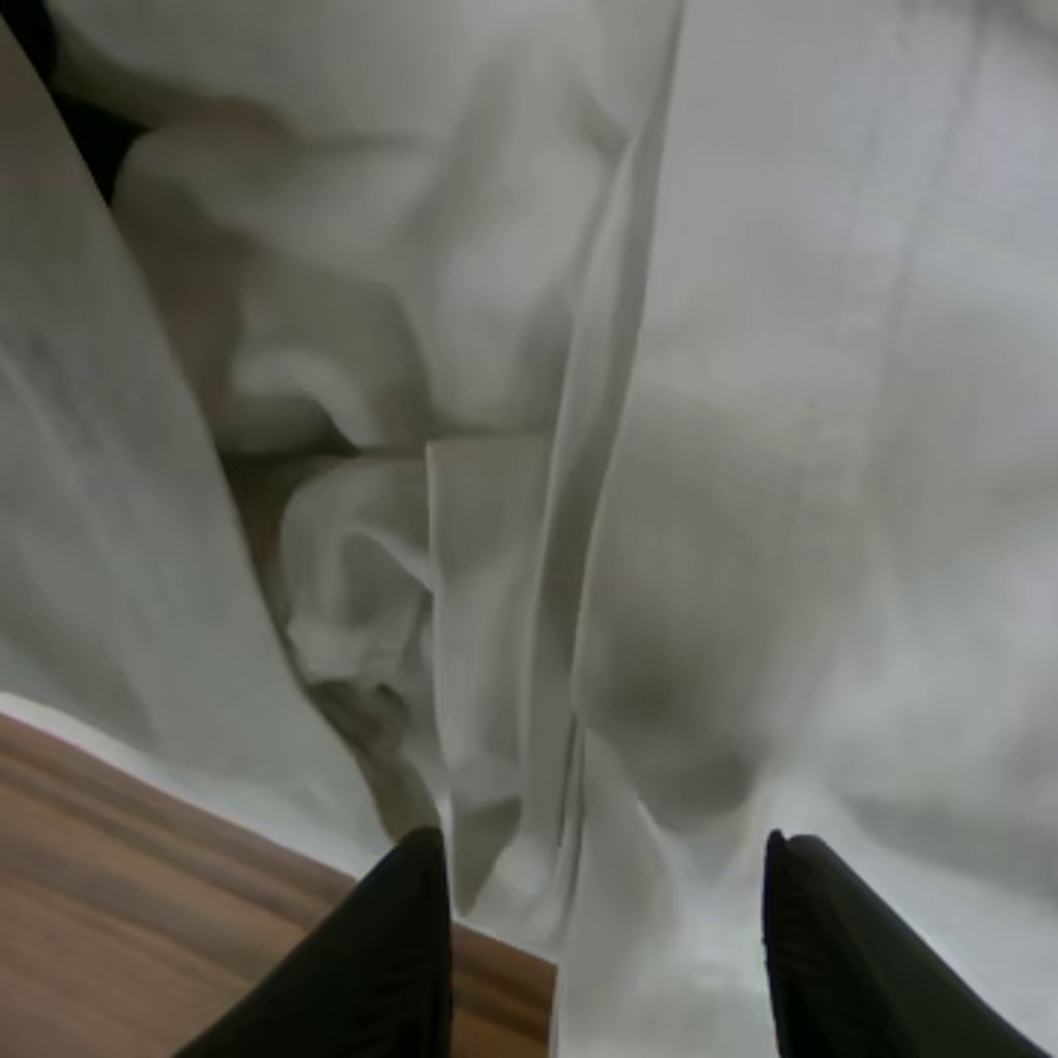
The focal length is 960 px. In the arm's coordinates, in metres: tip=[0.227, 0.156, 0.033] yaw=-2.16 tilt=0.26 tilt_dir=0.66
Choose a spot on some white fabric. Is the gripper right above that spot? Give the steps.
White fabric: at (883, 386)
Going straight down, the gripper lands at: (676, 748)
Offset right in the image ≈ 0.019 m
Offset up in the image ≈ 0.043 m
Image right, in the arm's axes = (cos(yaw), sin(yaw)) = (cos(-2.16), sin(-2.16)) = (-0.556, -0.831)
Image up, in the arm's axes = (-sin(yaw), cos(yaw)) = (0.831, -0.556)
Move = offset right · image right + offset up · image up = 0.019 · (-0.556, -0.831) + 0.043 · (0.831, -0.556) = (0.025, -0.040) m
New position = tip + move = (0.227, 0.156) + (0.025, -0.040) = (0.252, 0.116) m
Distance to move = √(0.025² + (-0.040)²) = 0.047 m
Lined up (within 0.02 m)? 0.047 ≥ 0.02, so no
